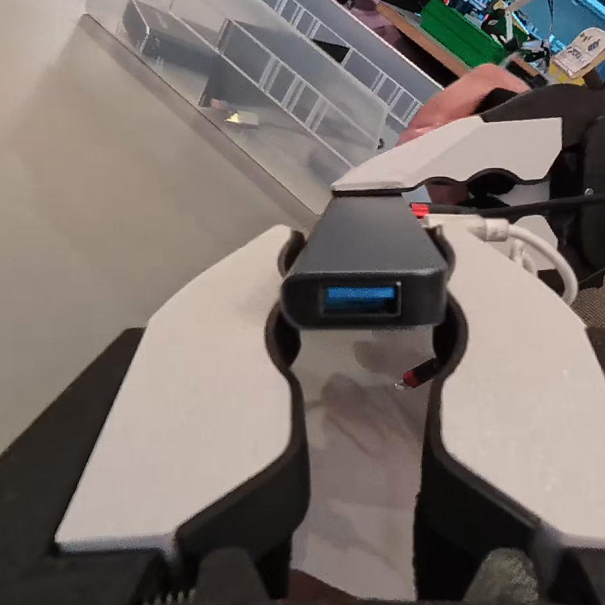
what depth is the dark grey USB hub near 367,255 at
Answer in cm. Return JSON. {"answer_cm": 9.4}
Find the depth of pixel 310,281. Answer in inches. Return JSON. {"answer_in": 3.3}
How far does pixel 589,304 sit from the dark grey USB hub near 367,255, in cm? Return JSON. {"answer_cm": 30.2}
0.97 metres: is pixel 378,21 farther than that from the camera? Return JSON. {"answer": true}
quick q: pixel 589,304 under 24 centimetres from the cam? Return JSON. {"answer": false}
